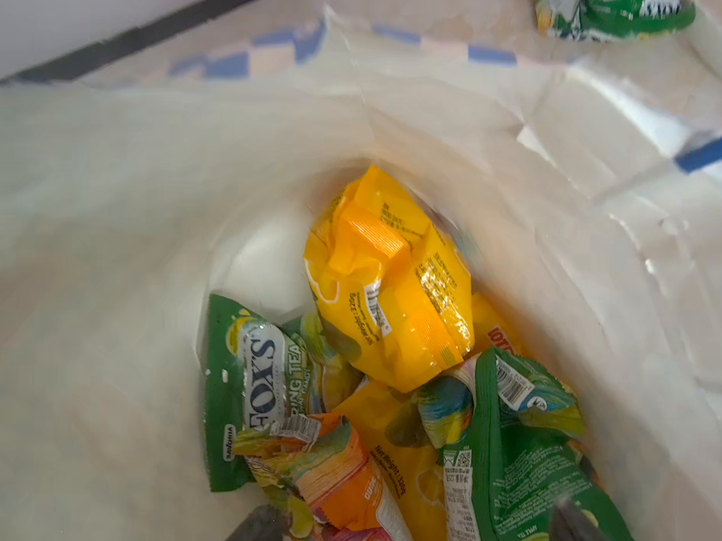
Prompt: If image x increased to the left instead, would the x of the yellow packet at (387,271) minus the x of the green packet at (603,8) be positive or negative? Answer in JSON.
Response: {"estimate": "positive"}

Prompt: If the orange-yellow packet at (306,456) and the green packet at (603,8) were packed in a box in reverse order from how the photo shows them, which side would the green packet at (603,8) be on, left or right? Answer in JSON.
Response: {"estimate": "left"}

Prompt: If the photo is revealed on screen with a downward wipe, which of the orange-yellow packet at (306,456) or the green packet at (603,8) shows up first? Answer in JSON.
Response: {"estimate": "the green packet"}

